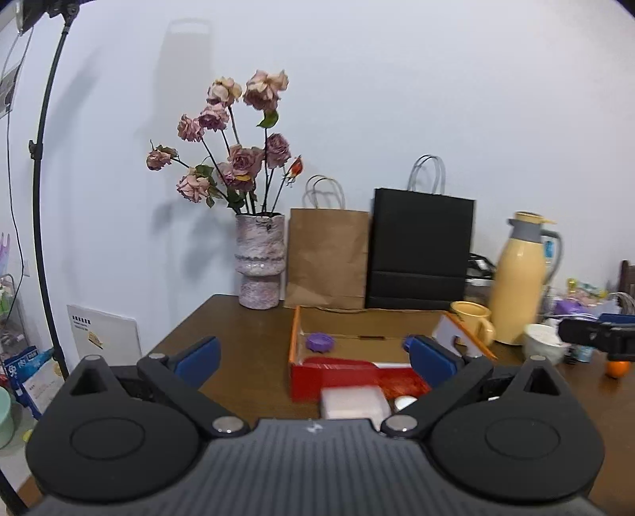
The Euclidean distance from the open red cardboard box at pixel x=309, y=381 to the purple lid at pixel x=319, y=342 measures 6.5in.
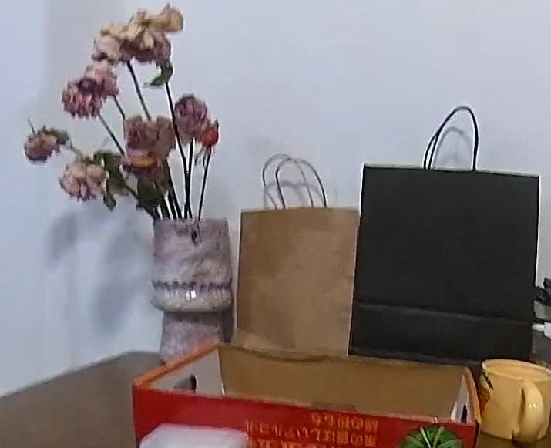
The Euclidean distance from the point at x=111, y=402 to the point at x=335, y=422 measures 13.9in.
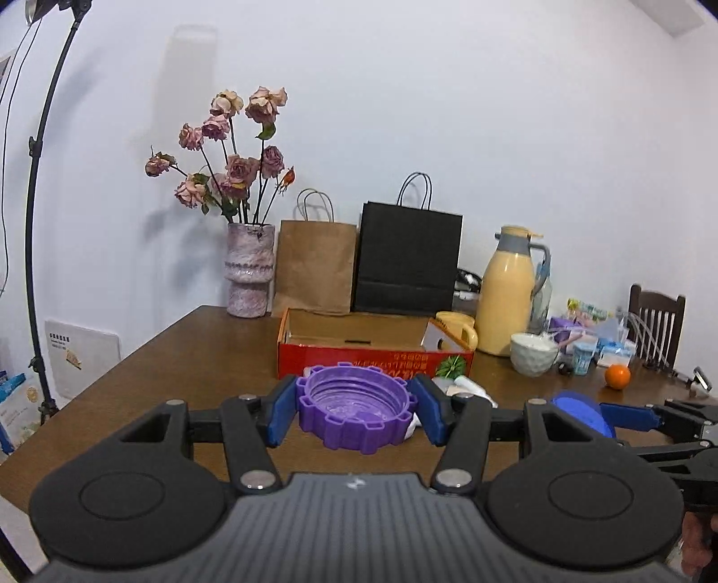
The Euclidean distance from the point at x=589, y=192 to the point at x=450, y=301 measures 27.5in.
